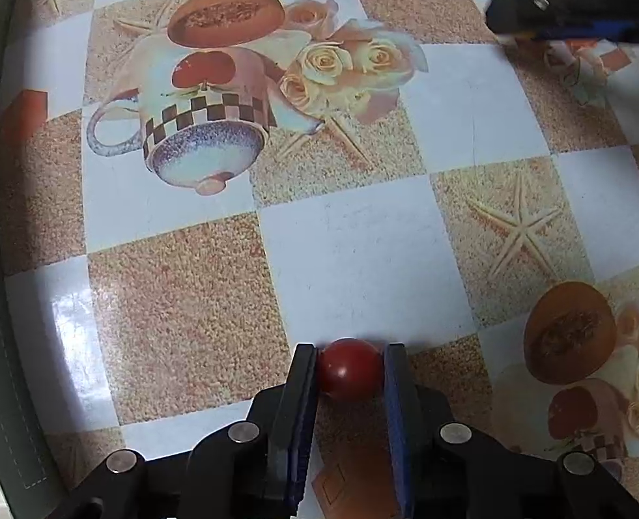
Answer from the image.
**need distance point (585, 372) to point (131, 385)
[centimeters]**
That's roughly 17.3 cm.

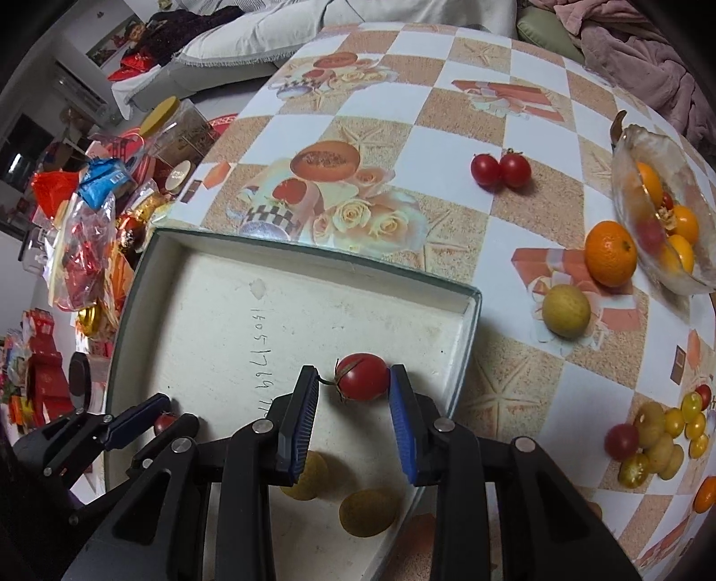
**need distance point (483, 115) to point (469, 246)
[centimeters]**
That's roughly 12.1 cm.

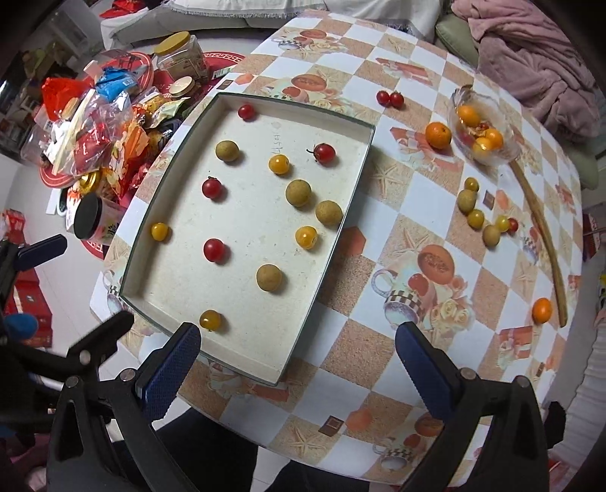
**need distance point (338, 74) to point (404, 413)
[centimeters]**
That's roughly 47.0 cm.

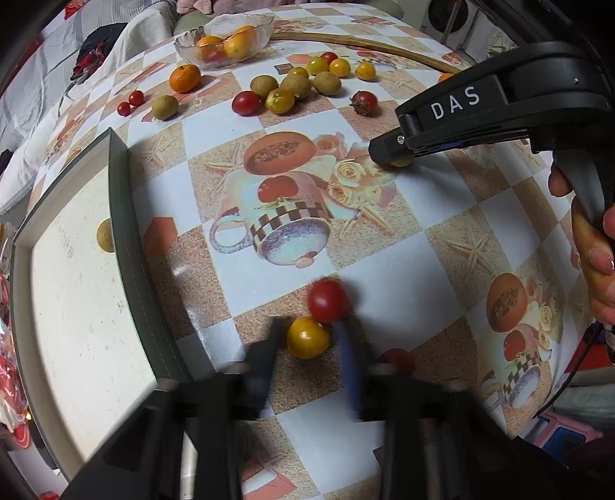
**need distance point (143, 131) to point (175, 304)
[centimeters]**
That's roughly 18.6 cm.

